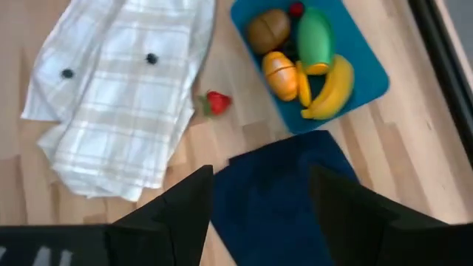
In a pixel editor, which arrow, left or right, would you hold to drag a marker placed on the red strawberry at (216, 100) over to the banana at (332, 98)? Answer: right
If the camera were level and pointing due north, would the banana be toward the east or west? Answer: east
